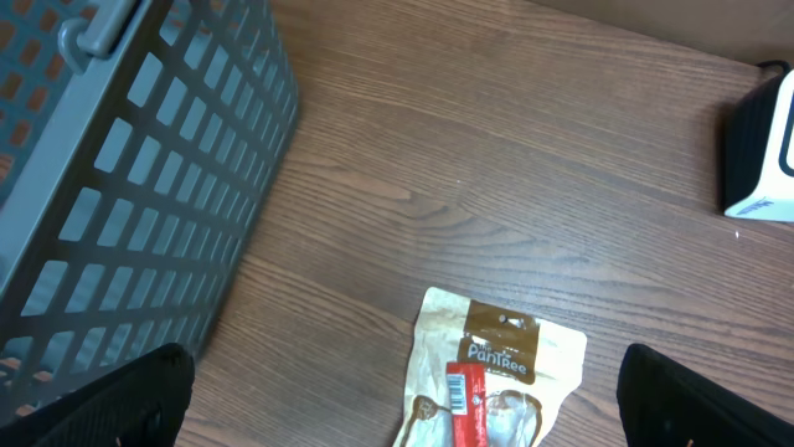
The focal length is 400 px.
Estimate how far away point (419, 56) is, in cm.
44.7
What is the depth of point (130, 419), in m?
0.07
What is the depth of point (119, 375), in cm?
7.3
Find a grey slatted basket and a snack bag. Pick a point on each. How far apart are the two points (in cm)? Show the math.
Grey slatted basket: pixel (130, 209), depth ≈ 21.5 cm
Snack bag: pixel (494, 365), depth ≈ 35.6 cm
Gap across the image ≈ 26.5 cm
Depth gap = 35.6 - 21.5 = 14.1 cm
Straight-line distance = √(gap across the image² + depth gap²) = √(26.5² + 14.1²) = 30.0 cm
